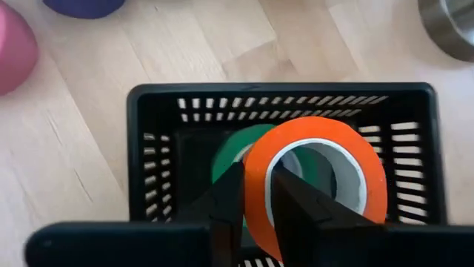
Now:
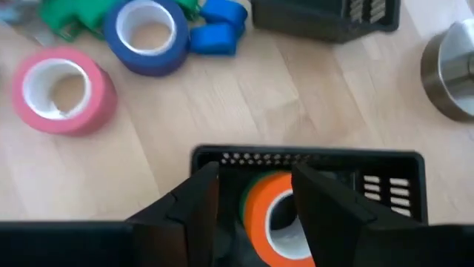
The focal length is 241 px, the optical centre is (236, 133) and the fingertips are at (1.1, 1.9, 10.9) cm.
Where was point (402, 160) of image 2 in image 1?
[409, 97]
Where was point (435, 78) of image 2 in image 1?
[437, 10]
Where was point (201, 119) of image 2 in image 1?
[153, 67]
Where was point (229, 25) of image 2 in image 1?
out of view
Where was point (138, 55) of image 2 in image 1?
out of view
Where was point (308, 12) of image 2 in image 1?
out of view
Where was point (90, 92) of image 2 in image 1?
out of view
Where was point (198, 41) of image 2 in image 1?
out of view
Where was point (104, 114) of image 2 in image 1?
[20, 66]
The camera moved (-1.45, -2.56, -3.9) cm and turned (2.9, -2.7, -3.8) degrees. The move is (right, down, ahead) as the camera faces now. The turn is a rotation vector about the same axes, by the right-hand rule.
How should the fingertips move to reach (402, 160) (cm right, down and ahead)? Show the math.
Same point in image 1: (409, 97)
Lens distortion: small
Corrected for the turn = (409, 97) rotated by (-2.9, 2.7, 3.8) degrees = (428, 121)
Shift in y = 121 - 160 = -39 px
Pixels from centre = 121 - 133 = -12 px
Depth = (focal length * move down - pixels from centre * move ahead) / shift = (241 * (-2.56) - (-12) * (-3.9)) / (-39) = (-616.96 - 46.8) / (-39) = -663.76 / (-39) = 17.0 cm
Right of the camera: about 11.9 cm
Down from the camera: about 1.9 cm
Offset = (right, down, depth) - fingertips = (11.9, 1.9, 17.0) - (1.1, 1.9, 10.9) = (10.8, 0.0, 6.1) cm
Between the fingers? no
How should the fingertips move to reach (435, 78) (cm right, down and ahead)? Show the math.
Same point in image 1: (437, 10)
Lens distortion: small
Corrected for the turn = (437, 10) rotated by (-2.9, 2.7, 3.8) degrees = (460, 34)
Shift in y = 34 - 78 = -44 px
Pixels from centre = 34 - 133 = -99 px
Depth = (focal length * move down - pixels from centre * move ahead) / shift = (241 * (-2.56) - (-99) * (-3.9)) / (-44) = (-616.96 - 386.1) / (-44) = -1003.06 / (-44) = 22.8 cm
Right of the camera: about 19.1 cm
Down from the camera: about -5.2 cm
Offset = (right, down, depth) - fingertips = (19.1, -5.2, 22.8) - (1.1, 1.9, 10.9) = (18.0, -7.1, 11.9) cm
Between the fingers? no
